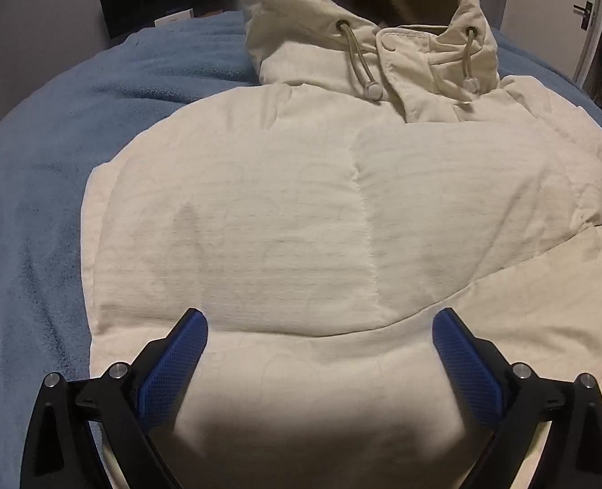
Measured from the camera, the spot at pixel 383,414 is 8.4 centimetres away.
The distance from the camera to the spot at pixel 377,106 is 18.7 centimetres.
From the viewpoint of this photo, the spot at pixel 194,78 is 27.5 centimetres away.
